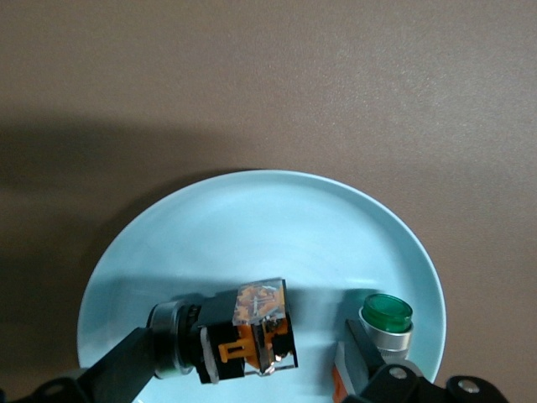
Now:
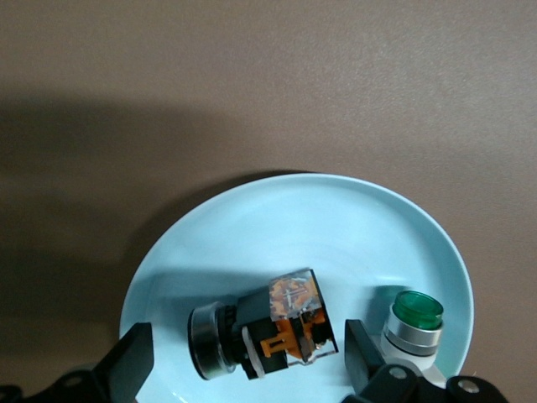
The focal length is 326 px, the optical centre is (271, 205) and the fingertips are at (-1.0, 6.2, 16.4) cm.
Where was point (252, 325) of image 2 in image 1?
[212, 327]
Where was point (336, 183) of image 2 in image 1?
[310, 183]
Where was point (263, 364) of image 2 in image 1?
[219, 370]
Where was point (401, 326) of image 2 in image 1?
[369, 329]
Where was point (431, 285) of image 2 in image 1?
[402, 288]
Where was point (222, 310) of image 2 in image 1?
[186, 308]
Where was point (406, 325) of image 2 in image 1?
[374, 328]
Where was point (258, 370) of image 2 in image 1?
[211, 375]
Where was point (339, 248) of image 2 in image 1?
[308, 251]
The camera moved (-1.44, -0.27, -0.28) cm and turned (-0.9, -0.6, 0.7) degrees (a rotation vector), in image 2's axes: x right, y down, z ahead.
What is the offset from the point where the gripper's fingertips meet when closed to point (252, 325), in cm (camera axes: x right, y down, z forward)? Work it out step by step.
In image 1: (212, 327)
Lens distortion: small
Without the rotation = (212, 327) rotated by (0.9, 0.6, -0.7) degrees = (217, 322)
Parallax in x = 217 - 252 = -35 px
Pixels from centre = 217 - 271 = -54 px
Depth = (focal length × move right - pixels from centre × move ahead) / parallax = (326 × (-1.44) - (-54) × (-0.28)) / (-35) = (-469.44 - 15.12) / (-35) = -484.56 / (-35) = 13.8 cm
Right of the camera = (x - centre x) × depth / focal length = (252 - 271) × 13.8 / 326 = -0.8 cm
Down from the camera = (y - centre y) × depth / focal length = (325 - 205) × 13.8 / 326 = 5.1 cm
From the fingertips = (right, down, depth) - fingertips = (-0.8, 5.1, 13.8) - (-1.0, 6.2, 16.4) = (0.2, -1.1, -2.6) cm
Between the fingers? maybe
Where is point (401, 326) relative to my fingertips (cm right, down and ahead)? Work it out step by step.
In image 1: (369, 329)
Lens distortion: small
Without the rotation = (369, 329) rotated by (0.9, 0.6, -0.7) degrees = (374, 322)
Parallax in x = 374 - 401 = -27 px
Pixels from centre = 374 - 271 = 103 px
Depth = (focal length × move right - pixels from centre × move ahead) / parallax = (326 × (-1.44) - 103 × (-0.28)) / (-27) = (-469.44 - (-28.84)) / (-27) = -440.6 / (-27) = 16.3 cm
Right of the camera = (x - centre x) × depth / focal length = (401 - 271) × 16.3 / 326 = 6.5 cm
Down from the camera = (y - centre y) × depth / focal length = (326 - 205) × 16.3 / 326 = 6.1 cm
From the fingertips = (right, down, depth) - fingertips = (6.5, 6.1, 16.3) - (-1.0, 6.2, 16.4) = (7.5, -0.1, -0.1) cm
Between the fingers? no
